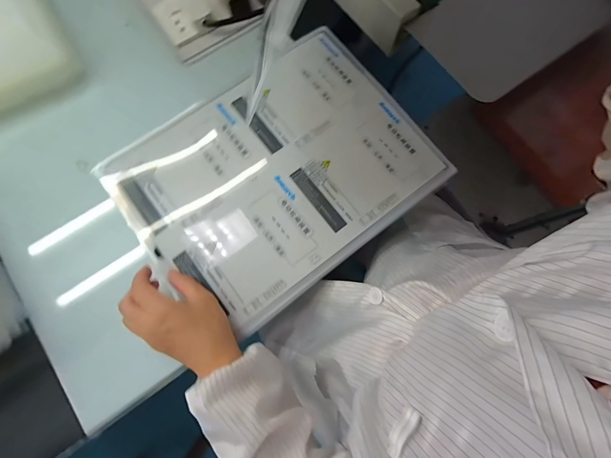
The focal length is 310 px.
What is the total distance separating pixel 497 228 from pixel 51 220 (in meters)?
0.88

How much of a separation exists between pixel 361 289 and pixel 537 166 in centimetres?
46.3

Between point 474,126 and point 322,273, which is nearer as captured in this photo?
point 322,273

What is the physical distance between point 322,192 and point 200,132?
186mm

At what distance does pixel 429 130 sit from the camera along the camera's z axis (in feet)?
2.53

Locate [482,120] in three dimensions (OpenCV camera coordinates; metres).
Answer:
(0.396, -0.244, 0.686)

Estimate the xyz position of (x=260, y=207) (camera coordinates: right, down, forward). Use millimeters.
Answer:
(-58, -27, 390)

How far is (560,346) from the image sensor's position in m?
0.16

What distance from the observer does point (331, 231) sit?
388 mm

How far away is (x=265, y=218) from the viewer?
0.39m

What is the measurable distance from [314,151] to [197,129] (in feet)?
0.53

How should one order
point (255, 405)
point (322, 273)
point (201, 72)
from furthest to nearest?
point (201, 72)
point (322, 273)
point (255, 405)

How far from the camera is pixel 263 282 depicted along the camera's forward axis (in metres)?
0.37

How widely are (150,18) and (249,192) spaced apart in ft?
1.18

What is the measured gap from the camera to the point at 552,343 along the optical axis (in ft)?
0.54

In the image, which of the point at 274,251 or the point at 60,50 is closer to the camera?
the point at 274,251

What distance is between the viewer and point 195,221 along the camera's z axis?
1.276ft

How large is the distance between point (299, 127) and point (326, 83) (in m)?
0.08

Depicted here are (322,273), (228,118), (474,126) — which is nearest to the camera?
(322,273)

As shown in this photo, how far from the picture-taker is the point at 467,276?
1.001 feet

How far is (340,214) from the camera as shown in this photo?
392mm

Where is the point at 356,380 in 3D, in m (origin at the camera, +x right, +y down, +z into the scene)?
(0.053, 0.157, 0.317)

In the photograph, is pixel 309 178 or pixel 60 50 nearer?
pixel 309 178
